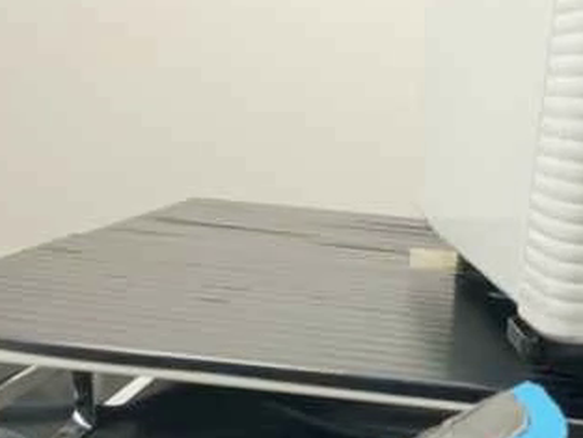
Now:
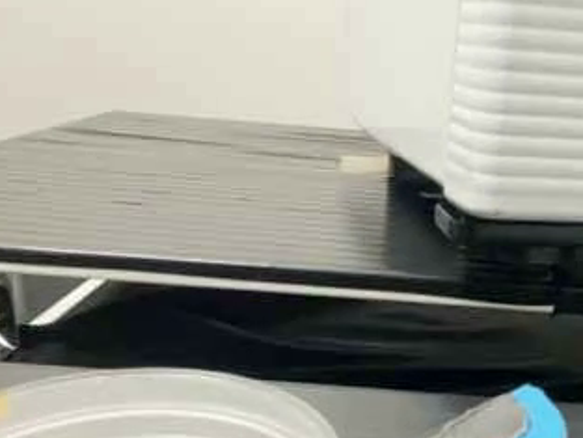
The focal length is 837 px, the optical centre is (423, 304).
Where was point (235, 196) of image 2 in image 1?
[309, 294]
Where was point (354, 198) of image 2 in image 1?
[421, 297]
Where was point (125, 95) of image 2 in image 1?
[207, 183]
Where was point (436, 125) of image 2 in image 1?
[511, 243]
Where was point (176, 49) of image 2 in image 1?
[256, 140]
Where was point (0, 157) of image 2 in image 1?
[91, 248]
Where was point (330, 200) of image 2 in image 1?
[401, 299]
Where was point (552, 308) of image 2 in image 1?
out of view
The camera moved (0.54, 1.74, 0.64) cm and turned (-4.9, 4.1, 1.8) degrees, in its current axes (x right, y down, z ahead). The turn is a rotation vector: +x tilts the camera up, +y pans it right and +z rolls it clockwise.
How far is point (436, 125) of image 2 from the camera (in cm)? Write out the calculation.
Same point in image 1: (511, 243)
Lens distortion: small
With the camera's turn undone = (511, 243) rotated by (4.9, -4.1, -1.8) degrees = (448, 169)
Shift in y = 169 - 125 = 44 px
Pixels from centre = 169 - 304 = -135 px
Depth = (focal length * move down - pixels from centre * move ahead) / shift = (837 * 1.74 - (-135) * 0.64) / 44 = (1456.38 - (-86.4)) / 44 = 1542.78 / 44 = 35.1 cm
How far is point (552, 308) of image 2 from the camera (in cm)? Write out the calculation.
Same point in image 1: out of view, so can't triangulate
Depth by eye: about 38.6 cm
